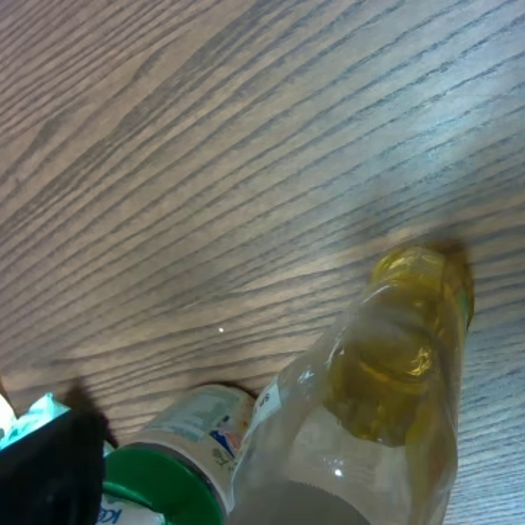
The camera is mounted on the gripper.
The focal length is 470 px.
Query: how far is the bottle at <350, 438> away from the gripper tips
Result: Approx. 1.4 centimetres.
